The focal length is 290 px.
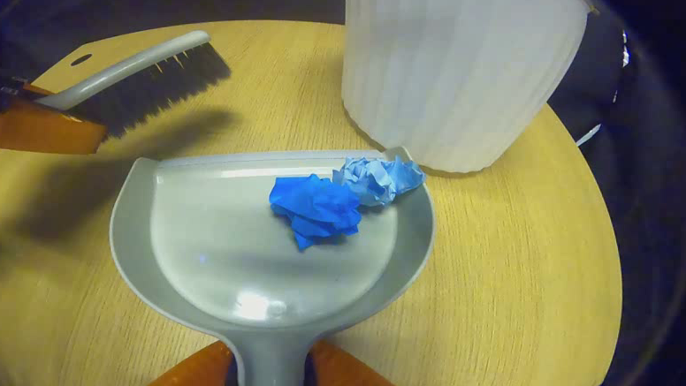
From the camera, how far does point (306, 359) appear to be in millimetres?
105

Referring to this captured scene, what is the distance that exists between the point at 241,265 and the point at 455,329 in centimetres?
16.2

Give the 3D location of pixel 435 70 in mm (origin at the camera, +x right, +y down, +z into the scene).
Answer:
(60, -83, 150)

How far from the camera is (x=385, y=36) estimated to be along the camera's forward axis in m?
0.152

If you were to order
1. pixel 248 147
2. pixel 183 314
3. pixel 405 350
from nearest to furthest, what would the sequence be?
pixel 183 314 < pixel 405 350 < pixel 248 147

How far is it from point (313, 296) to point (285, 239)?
0.045 meters

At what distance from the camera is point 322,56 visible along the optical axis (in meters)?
0.364

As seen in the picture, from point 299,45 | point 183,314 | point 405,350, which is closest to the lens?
point 183,314

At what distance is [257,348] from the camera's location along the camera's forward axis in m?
0.105

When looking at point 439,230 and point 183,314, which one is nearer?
point 183,314

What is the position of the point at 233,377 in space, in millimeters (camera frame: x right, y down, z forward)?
(-39, 84, 84)

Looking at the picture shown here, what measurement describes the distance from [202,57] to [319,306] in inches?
8.31

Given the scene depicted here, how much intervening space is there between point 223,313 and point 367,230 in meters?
0.109

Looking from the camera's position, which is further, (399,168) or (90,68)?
(90,68)

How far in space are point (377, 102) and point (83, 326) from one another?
0.301 metres

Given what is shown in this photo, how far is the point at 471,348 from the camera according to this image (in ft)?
0.551

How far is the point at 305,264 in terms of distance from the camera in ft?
0.549

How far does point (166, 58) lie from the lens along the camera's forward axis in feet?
0.473

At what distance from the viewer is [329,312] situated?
0.495 ft

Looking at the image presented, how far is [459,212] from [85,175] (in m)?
0.365

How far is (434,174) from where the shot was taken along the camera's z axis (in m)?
0.255

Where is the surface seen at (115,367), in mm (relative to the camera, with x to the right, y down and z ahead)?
(-152, 141, 113)

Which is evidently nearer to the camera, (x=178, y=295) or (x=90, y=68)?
(x=178, y=295)
